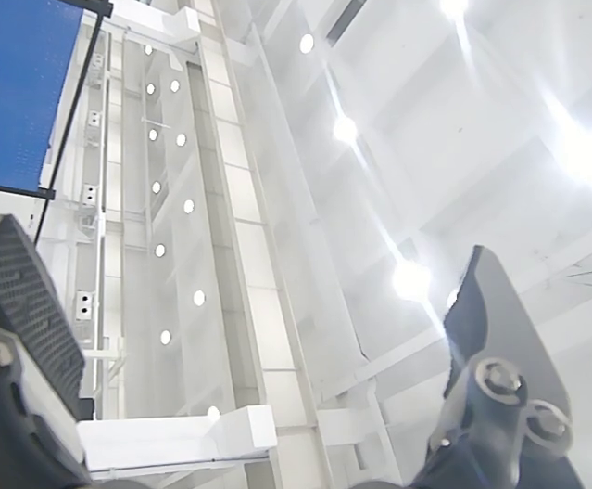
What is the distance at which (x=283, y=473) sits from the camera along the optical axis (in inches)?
282.89

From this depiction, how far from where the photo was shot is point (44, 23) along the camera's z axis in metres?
2.032

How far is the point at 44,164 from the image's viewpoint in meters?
2.832

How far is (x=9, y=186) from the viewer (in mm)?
2821
